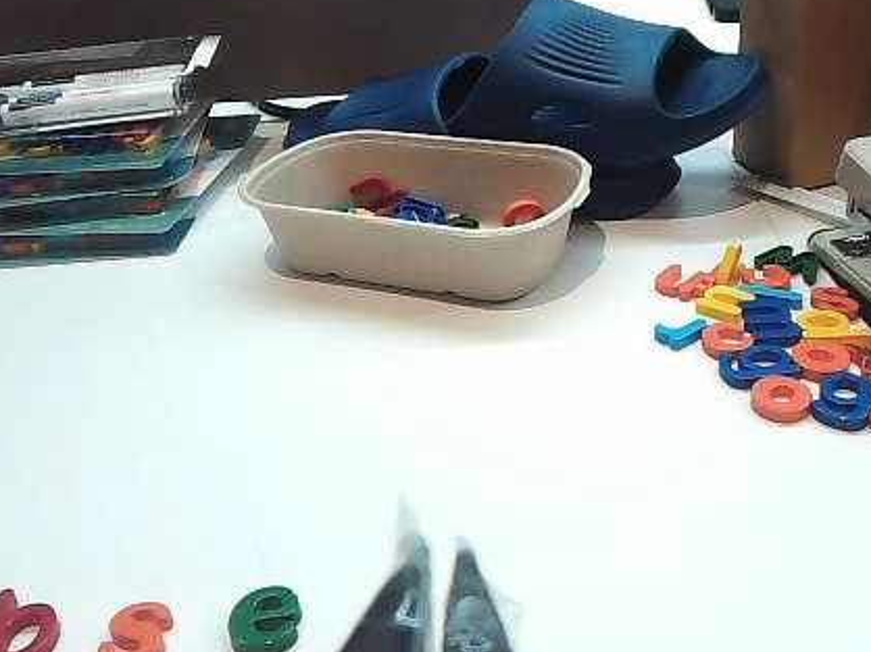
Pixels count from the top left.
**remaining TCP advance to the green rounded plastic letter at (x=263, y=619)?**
Roughly 125 mm.

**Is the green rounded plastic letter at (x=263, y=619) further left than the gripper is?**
yes

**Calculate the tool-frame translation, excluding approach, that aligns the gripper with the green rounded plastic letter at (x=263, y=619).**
Left: 78 mm / down: 192 mm.

